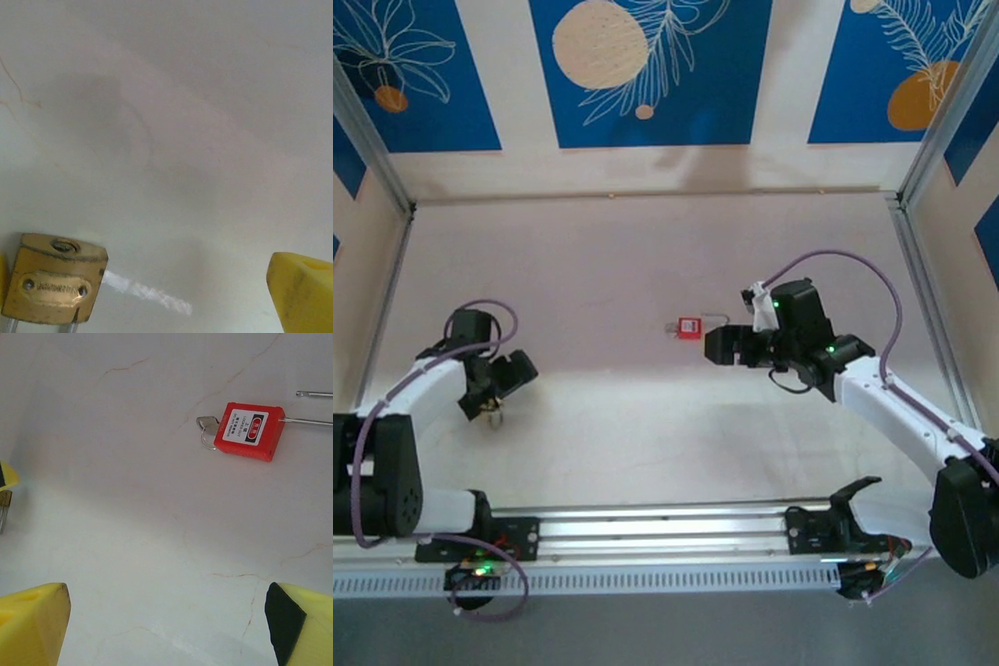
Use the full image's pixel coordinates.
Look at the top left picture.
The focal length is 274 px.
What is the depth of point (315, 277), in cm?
7.2
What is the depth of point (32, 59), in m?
0.083
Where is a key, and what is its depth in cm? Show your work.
Location: (54, 288)
Opposite edges: (10, 275), (96, 297)
Size in the image = sqrt((96 - 10)^2 + (297 - 275)^2) = 89 px
Real size ≈ 2.8 cm
Depth = focal length * real size / size in the image = 274 * 2.8 / 89 = 8.6 cm
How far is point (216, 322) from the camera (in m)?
0.119
